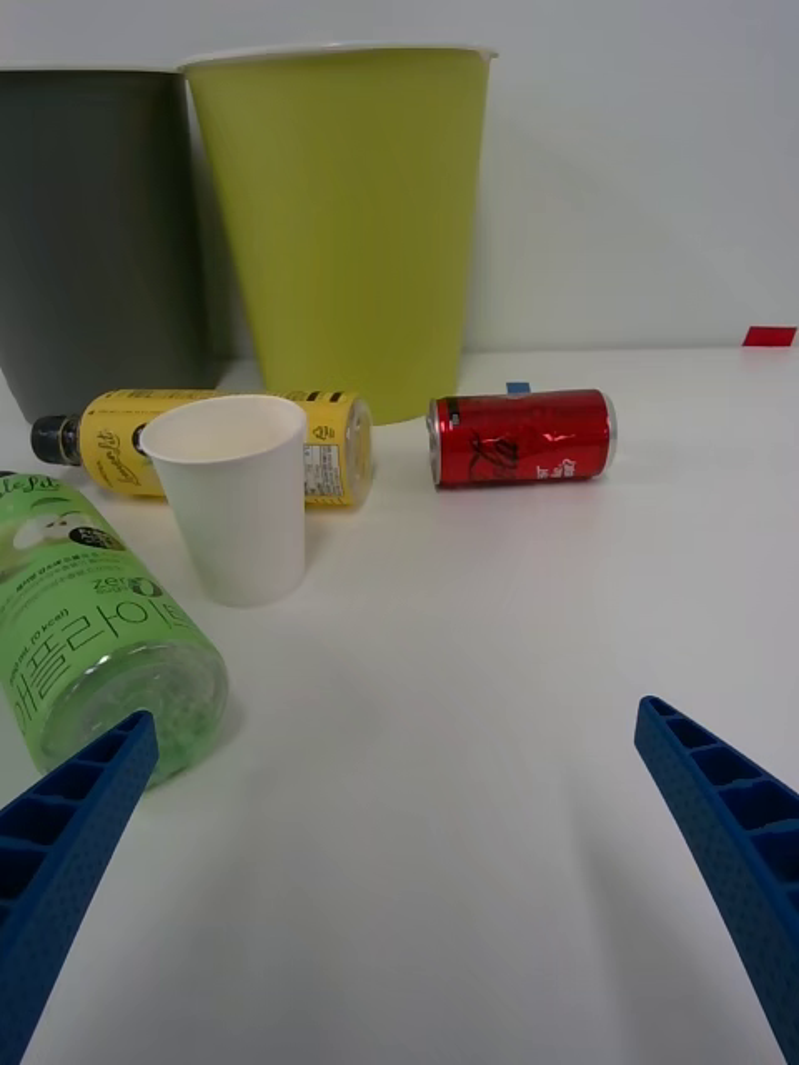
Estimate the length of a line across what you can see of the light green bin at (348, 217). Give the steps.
Real size ≈ 17.1 cm
Edges: (227, 235), (473, 235)
Size in pixels = 473 - 227 = 246 px
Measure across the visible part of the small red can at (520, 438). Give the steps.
Real size ≈ 10.7 cm
Edges: (429, 445), (615, 432)
Size in pixels = √((615 - 429)² + (445 - 432)²) = 186 px
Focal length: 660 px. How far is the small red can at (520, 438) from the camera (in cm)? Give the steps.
Distance from the camera = focal length × real size / size in pixels = 660 × 10.7 / 186 = 38.0 cm
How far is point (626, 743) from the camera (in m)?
0.235
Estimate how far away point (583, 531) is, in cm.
35.4
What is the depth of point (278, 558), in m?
0.300
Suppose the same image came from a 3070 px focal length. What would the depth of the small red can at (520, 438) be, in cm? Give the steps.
Distance from the camera = focal length × real size / size in pixels = 3070 × 10.7 / 186 = 176.6 cm
